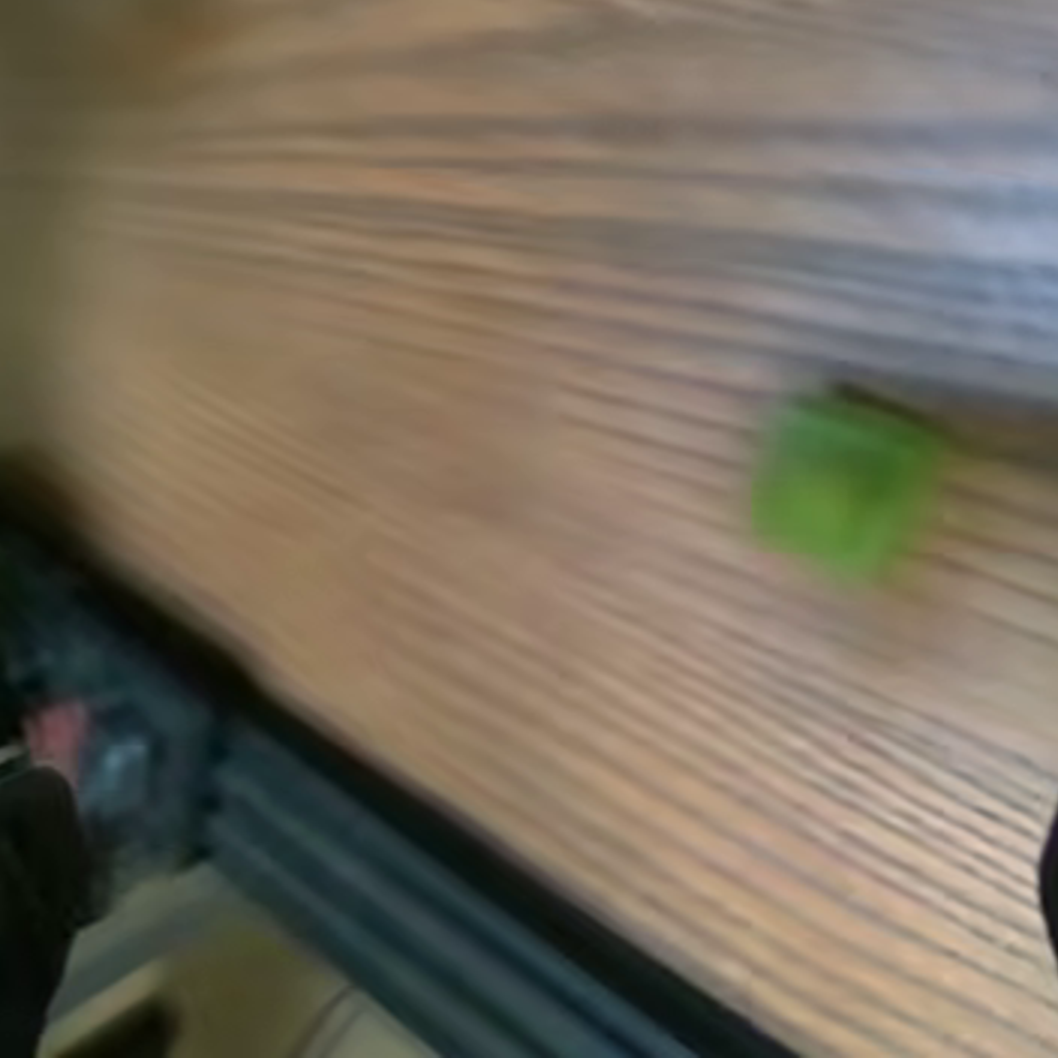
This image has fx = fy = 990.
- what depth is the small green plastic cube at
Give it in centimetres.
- The camera is 18.7 centimeters from the small green plastic cube.
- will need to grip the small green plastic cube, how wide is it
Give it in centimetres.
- Roughly 3.1 centimeters.
